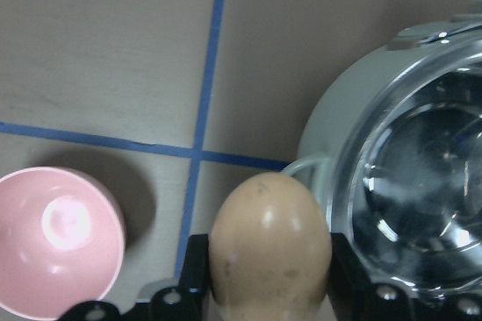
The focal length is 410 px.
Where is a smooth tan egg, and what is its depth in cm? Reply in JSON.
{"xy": [269, 241], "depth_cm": 12.4}
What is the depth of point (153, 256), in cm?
40.0
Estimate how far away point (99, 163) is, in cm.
39.2
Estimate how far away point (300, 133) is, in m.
0.39
